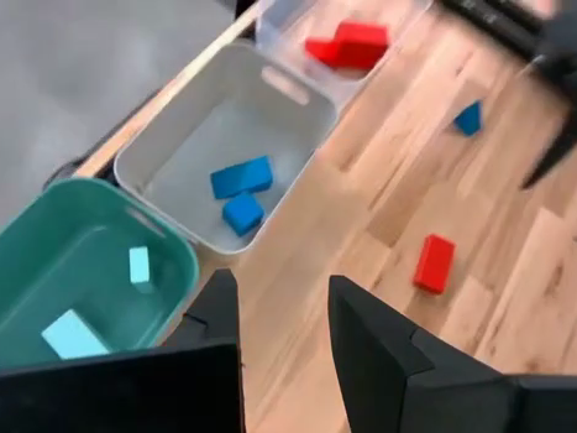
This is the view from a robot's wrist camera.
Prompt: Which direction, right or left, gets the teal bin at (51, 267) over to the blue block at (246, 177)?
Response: Right.

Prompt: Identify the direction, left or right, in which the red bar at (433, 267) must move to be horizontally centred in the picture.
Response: Left.

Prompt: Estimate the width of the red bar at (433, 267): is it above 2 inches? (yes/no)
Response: No.

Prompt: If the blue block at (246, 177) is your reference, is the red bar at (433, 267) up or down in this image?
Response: Down.

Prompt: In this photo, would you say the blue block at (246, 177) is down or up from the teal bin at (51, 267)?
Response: Up.

